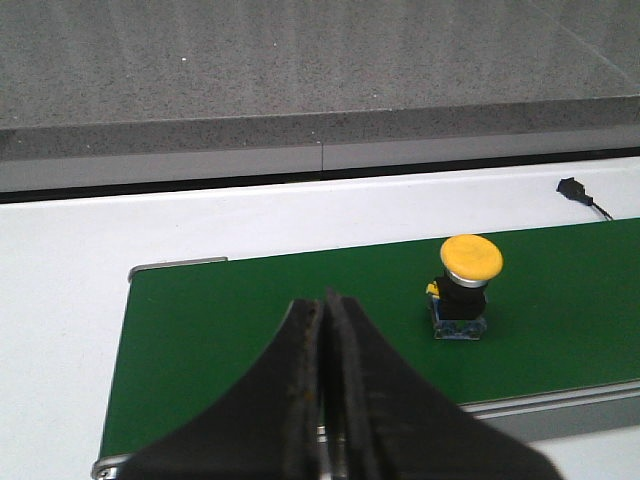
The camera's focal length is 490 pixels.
<question>How far away from the viewer does the spot at (268, 399) sit? I need it in centimeters. Just the number.</question>
<answer>7.3</answer>
<question>does the spot at (37, 241) sit closer to the lens than the spot at (403, 61) does
Return a boolean.</question>
<answer>true</answer>
<question>Tell me which of the spot at (406, 305) and the spot at (178, 178) sits nearer to the lens.</question>
<answer>spot at (406, 305)</answer>
